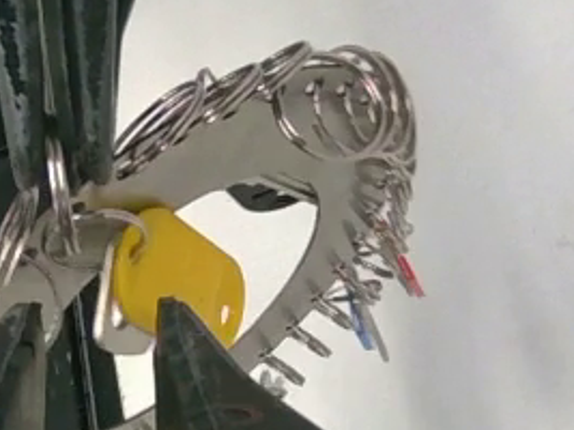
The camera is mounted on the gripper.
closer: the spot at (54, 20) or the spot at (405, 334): spot at (54, 20)
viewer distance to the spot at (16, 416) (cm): 9.9
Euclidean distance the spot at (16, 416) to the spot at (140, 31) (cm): 48.7
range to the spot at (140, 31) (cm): 56.4
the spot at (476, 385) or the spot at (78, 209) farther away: spot at (476, 385)
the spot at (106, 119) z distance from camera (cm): 14.1
